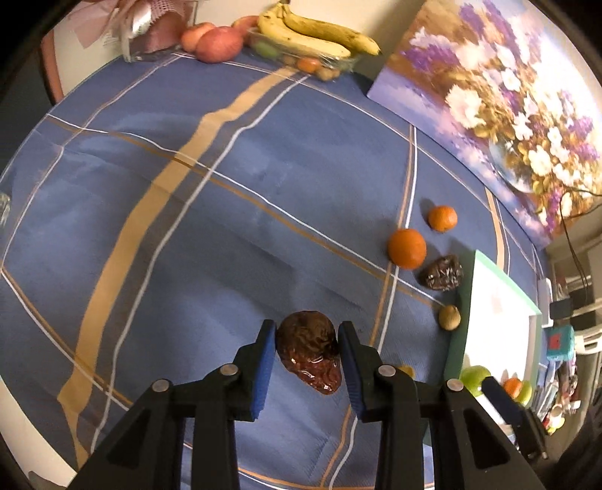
Check whether the distance from the camera to the spot at pixel (198, 128) is below 30 cm. Answer yes or no.

yes

Check whether the distance from the camera to the spot at pixel (256, 160) is below 30 cm. Answer yes or no.

yes

Check whether the distance from the camera to the spot at pixel (209, 298) is below 30 cm. Answer yes or no.

yes

Check whether the distance from the camera to the spot at pixel (133, 200) is below 30 cm. Answer yes or no.

yes

Check whether the distance from the camera to the spot at pixel (193, 129) is below 10 cm. Answer yes or no.

no

Check whether the distance from the camera to the spot at pixel (310, 148) is below 9.6 cm. Answer yes or no.

no

What's the distance to the spot at pixel (349, 417) from the camera position? Give it in centimeters.

15.8 cm

